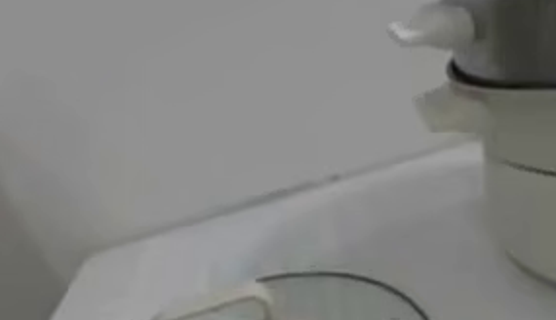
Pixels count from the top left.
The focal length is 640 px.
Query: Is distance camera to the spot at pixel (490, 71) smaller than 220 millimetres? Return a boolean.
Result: False
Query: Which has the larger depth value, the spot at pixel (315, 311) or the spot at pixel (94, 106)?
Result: spot at pixel (94, 106)
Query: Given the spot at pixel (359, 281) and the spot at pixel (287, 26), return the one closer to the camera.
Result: spot at pixel (359, 281)
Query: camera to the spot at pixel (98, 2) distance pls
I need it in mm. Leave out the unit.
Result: 723
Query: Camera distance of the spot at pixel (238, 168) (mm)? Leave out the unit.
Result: 781
